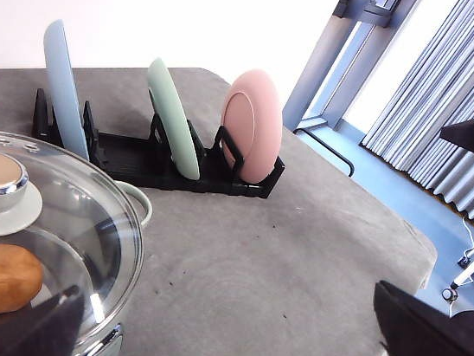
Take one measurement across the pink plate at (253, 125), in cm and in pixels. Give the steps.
Real size ≈ 19.2 cm
Edge pixels: (251, 70), (251, 183)
Size in the image = 183 - 70 = 113 px
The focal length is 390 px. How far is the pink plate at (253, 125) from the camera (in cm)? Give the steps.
Depth = focal length * real size / size in the image = 390 * 19.2 / 113 = 66.3 cm
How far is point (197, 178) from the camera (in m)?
0.670
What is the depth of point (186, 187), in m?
0.675
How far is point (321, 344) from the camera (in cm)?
54.0
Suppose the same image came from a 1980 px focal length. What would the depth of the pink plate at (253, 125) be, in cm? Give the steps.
Depth = focal length * real size / size in the image = 1980 * 19.2 / 113 = 336.4 cm
